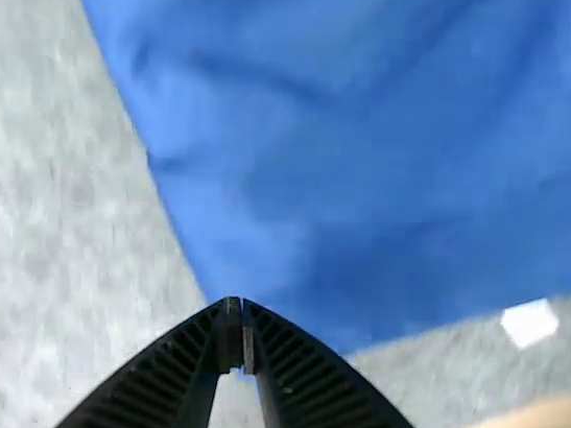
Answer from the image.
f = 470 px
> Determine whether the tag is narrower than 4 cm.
Yes
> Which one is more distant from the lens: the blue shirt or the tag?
The tag
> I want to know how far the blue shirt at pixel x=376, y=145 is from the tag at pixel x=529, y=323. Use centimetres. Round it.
10 cm
